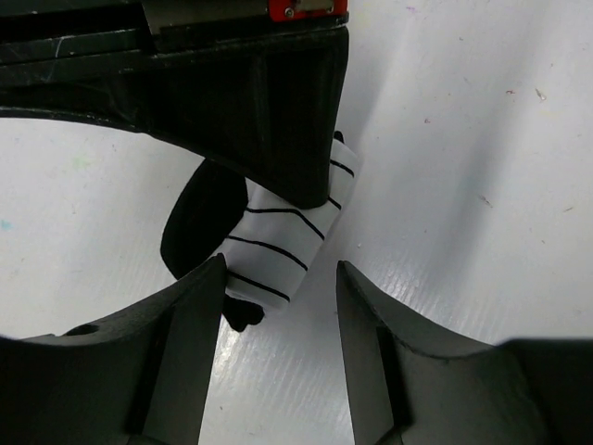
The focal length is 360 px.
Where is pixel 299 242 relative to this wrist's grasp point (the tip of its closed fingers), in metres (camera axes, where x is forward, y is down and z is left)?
(0.009, -0.010, -0.008)

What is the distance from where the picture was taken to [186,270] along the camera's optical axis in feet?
0.585

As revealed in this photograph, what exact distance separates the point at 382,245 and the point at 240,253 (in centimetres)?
7.3

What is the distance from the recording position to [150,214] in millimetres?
195

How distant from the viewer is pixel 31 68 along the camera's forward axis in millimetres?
84

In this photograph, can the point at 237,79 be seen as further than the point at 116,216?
No

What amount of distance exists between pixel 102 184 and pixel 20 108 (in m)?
0.111

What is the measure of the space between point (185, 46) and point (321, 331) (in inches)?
5.70

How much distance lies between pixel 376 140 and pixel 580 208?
105mm

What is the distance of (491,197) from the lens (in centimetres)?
18.0

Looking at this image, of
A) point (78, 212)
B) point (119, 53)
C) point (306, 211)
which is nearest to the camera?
point (119, 53)

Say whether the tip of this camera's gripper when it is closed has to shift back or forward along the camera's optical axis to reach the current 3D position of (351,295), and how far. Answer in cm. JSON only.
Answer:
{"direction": "back", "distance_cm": 3.6}

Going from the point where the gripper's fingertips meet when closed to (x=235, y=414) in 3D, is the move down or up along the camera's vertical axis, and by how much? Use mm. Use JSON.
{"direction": "down", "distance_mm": 83}

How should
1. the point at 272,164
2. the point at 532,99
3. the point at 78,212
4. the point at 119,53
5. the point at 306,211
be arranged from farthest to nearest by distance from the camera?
the point at 78,212 → the point at 532,99 → the point at 306,211 → the point at 272,164 → the point at 119,53

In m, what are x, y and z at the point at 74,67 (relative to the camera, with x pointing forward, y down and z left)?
(0.086, -0.038, 0.053)

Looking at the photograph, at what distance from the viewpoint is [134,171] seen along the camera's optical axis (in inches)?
7.70

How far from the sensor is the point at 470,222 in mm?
180

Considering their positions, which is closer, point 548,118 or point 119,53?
point 119,53

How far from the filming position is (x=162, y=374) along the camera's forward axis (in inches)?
3.23

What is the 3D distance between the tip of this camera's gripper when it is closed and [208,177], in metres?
0.064

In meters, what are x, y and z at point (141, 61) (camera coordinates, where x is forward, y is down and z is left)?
(0.088, -0.040, 0.038)

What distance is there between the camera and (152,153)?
195mm

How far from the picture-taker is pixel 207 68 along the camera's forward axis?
0.100m

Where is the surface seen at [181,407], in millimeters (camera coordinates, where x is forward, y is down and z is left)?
(96, 49, 30)

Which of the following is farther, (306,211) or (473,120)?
(473,120)
